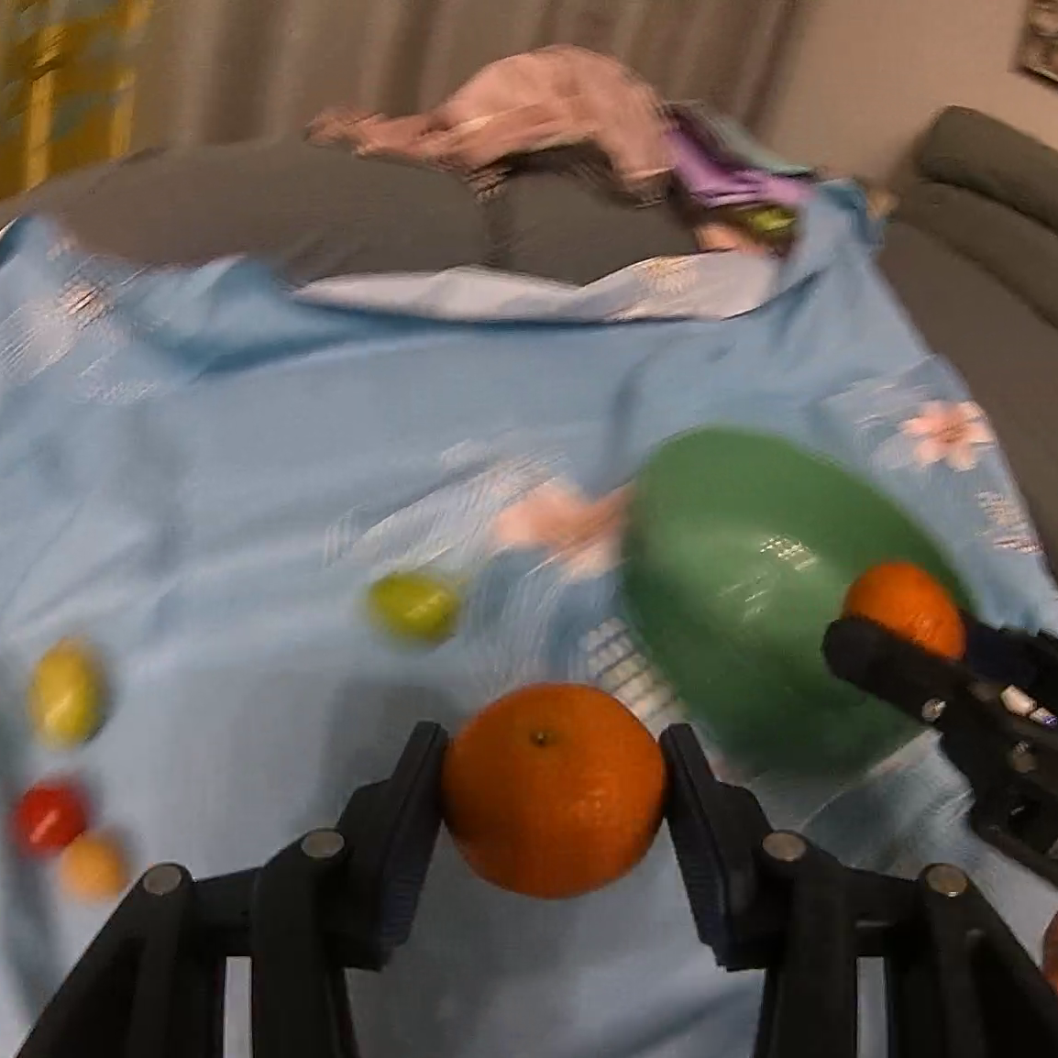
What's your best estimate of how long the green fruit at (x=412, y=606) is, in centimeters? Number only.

4.4

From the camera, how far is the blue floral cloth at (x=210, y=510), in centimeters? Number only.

27.2

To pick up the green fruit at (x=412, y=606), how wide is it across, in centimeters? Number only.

3.1

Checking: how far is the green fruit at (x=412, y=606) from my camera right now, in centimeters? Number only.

24.5

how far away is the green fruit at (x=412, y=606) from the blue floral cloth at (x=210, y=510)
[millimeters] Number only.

146

